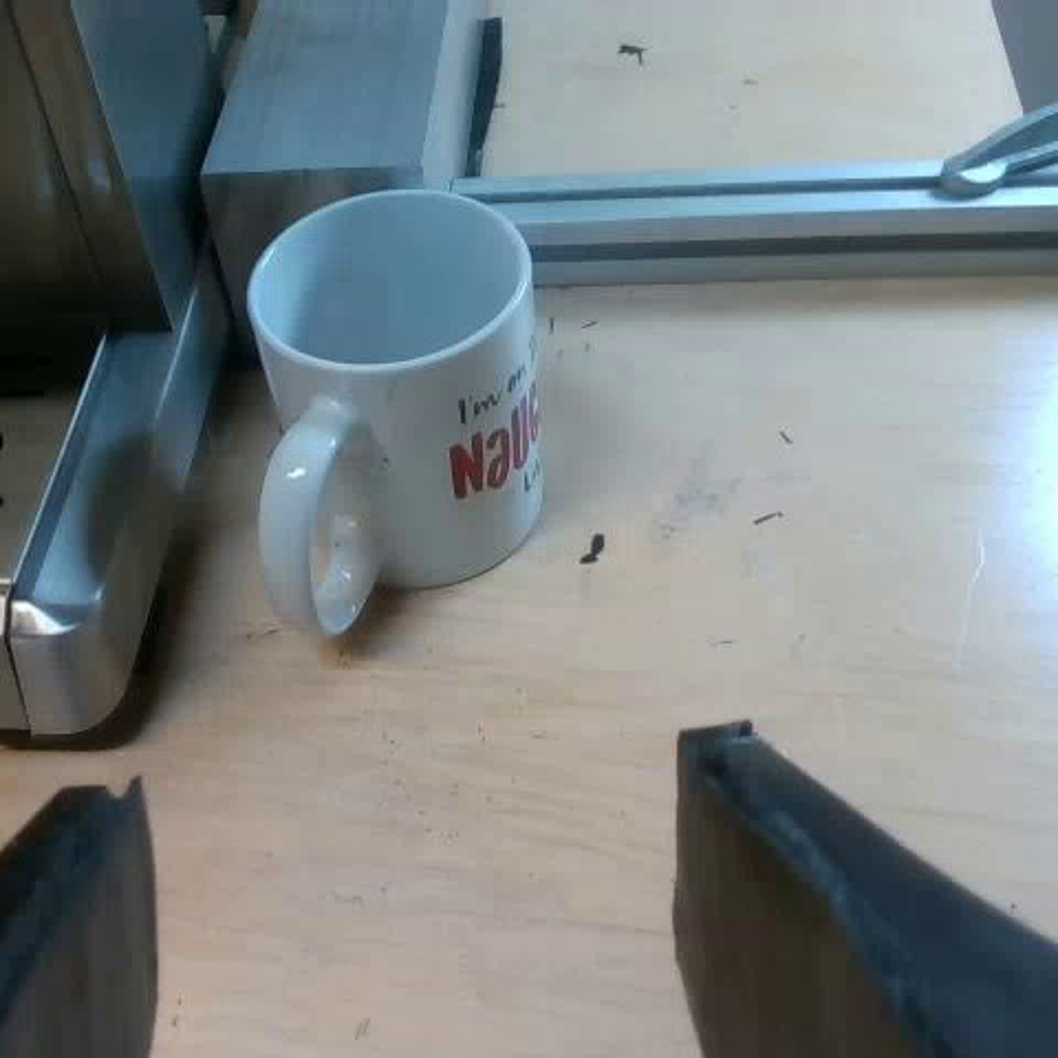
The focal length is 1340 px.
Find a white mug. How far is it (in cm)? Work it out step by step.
Position in the image: (393, 298)
Edges: (386, 191), (404, 585)
Size in pixels = √((404 − 386)² + (585 − 191)²) = 394 px
True size ≈ 12.1 cm
Depth = focal length × true size / size in pixels = 1340 × 12.1 / 394 = 41.2 cm
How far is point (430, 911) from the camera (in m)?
0.357
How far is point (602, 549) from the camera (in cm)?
43.0
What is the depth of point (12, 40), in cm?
37.8
